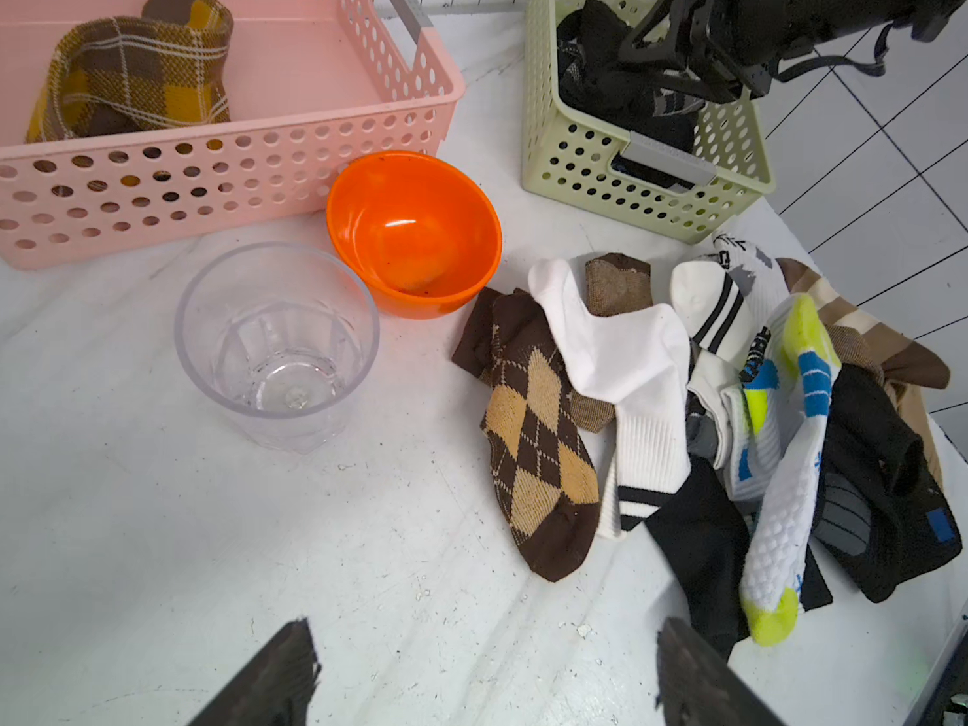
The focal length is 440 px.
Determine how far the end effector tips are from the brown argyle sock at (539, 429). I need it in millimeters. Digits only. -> 201
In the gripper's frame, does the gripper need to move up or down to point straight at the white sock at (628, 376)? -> down
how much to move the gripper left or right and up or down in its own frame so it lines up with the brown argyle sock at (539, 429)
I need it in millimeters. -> 47 right, then 65 down
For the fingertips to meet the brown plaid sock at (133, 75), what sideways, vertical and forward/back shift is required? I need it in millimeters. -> 191 left, then 124 up, then 237 forward
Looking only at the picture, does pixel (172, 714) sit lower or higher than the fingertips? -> lower
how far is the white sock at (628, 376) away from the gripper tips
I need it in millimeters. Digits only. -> 231
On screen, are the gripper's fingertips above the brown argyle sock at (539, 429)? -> no
